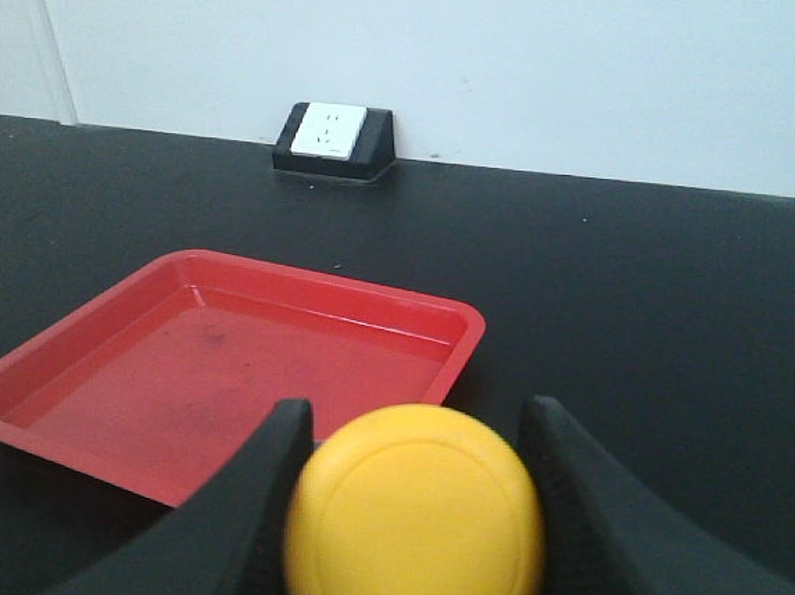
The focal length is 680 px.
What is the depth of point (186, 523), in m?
0.08
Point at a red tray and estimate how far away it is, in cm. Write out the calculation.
Pixel: (140, 391)
Opposite edges: (9, 443), (403, 290)
Size in the image = sqrt((403 - 9)**2 + (443 - 290)**2) = 423 px
True size ~ 30.9 cm
Distance from the camera = focal length * true size / size in the image = 680 * 30.9 / 423 = 49.7 cm
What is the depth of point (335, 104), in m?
0.95
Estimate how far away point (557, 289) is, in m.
0.66
